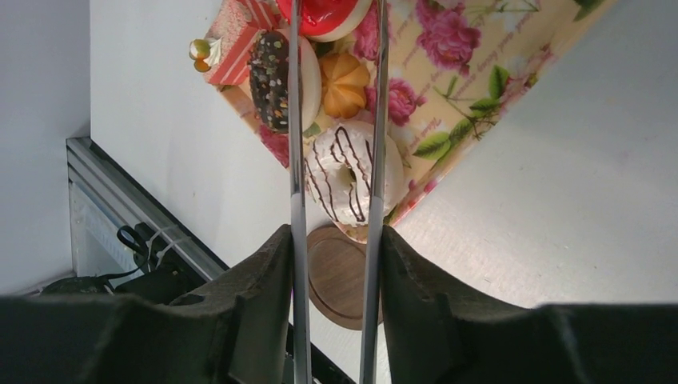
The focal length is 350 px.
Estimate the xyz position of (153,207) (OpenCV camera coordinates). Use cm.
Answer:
(-23.9, 2.0, 43.7)

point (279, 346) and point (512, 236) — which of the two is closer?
point (279, 346)

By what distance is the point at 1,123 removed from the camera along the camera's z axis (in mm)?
458

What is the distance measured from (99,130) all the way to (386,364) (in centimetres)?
46.6

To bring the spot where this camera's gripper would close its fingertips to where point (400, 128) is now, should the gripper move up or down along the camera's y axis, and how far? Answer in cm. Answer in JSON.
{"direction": "up", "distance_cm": 5.8}

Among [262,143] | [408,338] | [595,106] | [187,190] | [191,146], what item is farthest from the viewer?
[187,190]

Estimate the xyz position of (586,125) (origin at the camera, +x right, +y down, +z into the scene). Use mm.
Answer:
(122, -33, 170)

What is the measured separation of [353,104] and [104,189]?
444mm

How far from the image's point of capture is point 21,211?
0.54 meters

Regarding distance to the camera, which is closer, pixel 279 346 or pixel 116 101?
pixel 279 346

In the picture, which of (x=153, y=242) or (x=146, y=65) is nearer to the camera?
(x=146, y=65)

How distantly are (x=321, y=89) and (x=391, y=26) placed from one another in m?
0.06

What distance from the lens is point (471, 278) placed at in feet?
0.73

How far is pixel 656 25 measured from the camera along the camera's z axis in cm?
14.9

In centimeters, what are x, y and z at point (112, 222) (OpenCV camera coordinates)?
(-33.4, 4.5, 49.8)

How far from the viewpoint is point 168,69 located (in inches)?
13.71

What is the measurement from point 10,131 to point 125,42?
0.25 m

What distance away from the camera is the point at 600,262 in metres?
0.18

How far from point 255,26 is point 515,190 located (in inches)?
7.73

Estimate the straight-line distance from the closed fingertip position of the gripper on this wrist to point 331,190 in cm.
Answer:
8.2

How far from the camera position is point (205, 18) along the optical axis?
301 mm

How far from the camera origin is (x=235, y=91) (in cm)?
29.0

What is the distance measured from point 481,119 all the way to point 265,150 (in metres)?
0.18

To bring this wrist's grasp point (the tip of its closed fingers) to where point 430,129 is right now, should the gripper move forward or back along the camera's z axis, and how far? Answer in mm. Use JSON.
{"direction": "forward", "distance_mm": 62}

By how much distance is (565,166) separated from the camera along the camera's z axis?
179 mm

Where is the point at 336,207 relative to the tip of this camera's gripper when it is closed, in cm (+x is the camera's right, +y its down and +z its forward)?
(-0.2, -0.7, 7.7)

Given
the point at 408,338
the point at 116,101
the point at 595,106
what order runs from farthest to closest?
the point at 116,101 > the point at 595,106 > the point at 408,338
